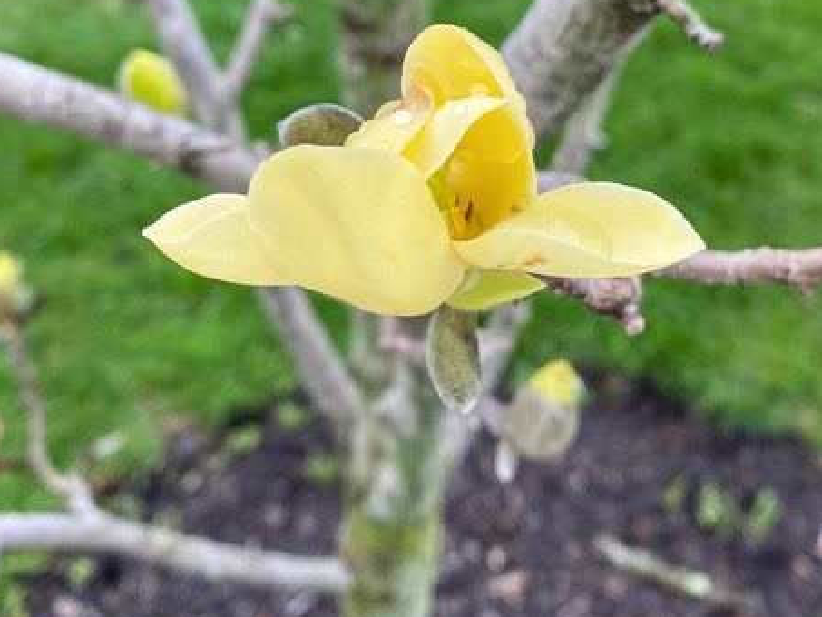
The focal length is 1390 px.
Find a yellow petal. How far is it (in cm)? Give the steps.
Pixel: (588, 235)
Edge pixels: (456, 244), (694, 229)
Apparent size = sqrt((694 - 456)^2 + (244 - 229)^2) = 238 px
True size ≈ 4.7 cm
Depth = focal length * true size / apparent size = 1390 * 4.7 / 238 = 27.4 cm
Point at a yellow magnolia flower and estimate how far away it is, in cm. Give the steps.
Pixel: (423, 205)
Edge pixels: (146, 233), (663, 200)
Apparent size = sqrt((663 - 146)^2 + (233 - 200)^2) = 518 px
True size ≈ 10.2 cm
Depth = focal length * true size / apparent size = 1390 * 10.2 / 518 = 27.4 cm
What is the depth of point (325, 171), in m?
0.26
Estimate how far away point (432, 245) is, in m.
0.27
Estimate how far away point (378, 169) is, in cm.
25.6
